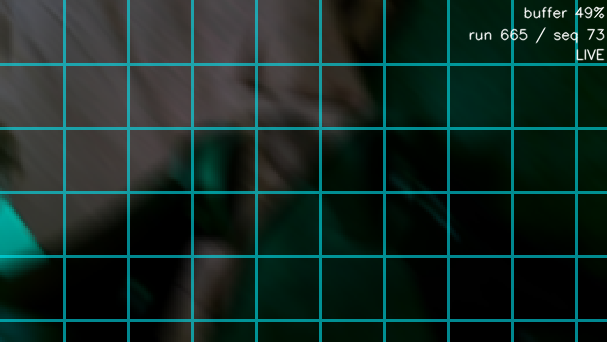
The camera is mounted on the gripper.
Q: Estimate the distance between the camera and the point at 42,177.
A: Its depth is about 372 mm.
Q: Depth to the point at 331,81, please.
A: 98 mm.
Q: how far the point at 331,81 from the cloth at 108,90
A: Roughly 183 mm in a straight line.
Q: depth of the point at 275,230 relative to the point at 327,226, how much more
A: About 23 mm further away.
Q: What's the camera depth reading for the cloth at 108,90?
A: It's 195 mm away.
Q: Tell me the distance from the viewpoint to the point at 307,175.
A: The camera is 138 mm from the point at 307,175.
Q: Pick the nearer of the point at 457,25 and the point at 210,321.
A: Pretty sure it's the point at 457,25.
